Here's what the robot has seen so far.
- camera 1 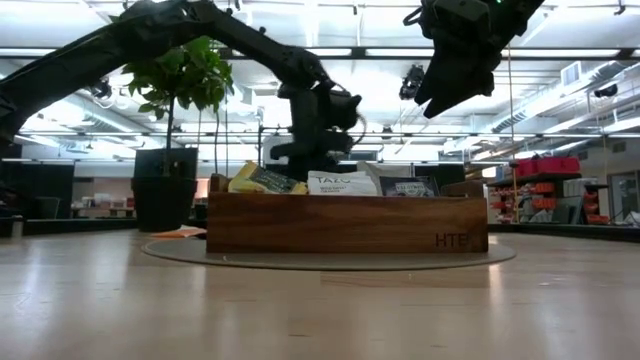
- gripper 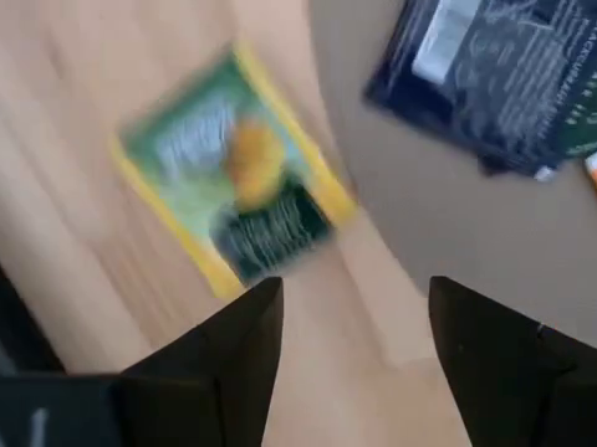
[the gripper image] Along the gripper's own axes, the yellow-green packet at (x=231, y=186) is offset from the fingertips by four centimetres to the left, two centimetres up and five centimetres forward.
